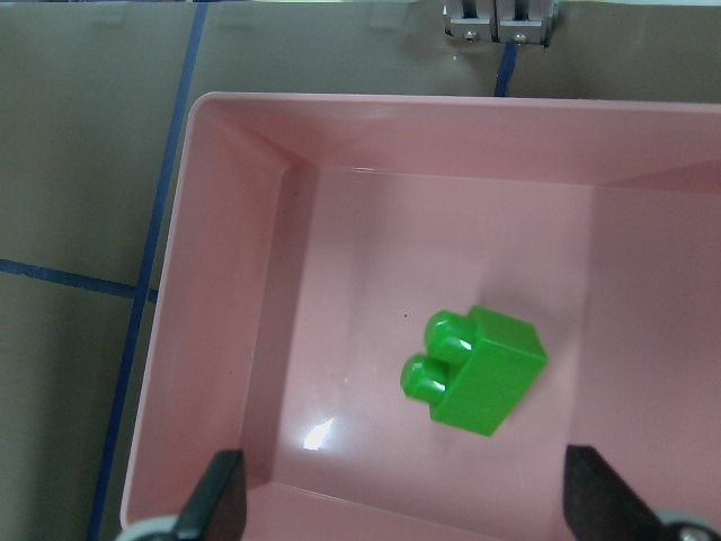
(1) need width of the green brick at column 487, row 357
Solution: About 6 centimeters.
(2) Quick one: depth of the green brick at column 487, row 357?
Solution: About 28 centimeters.
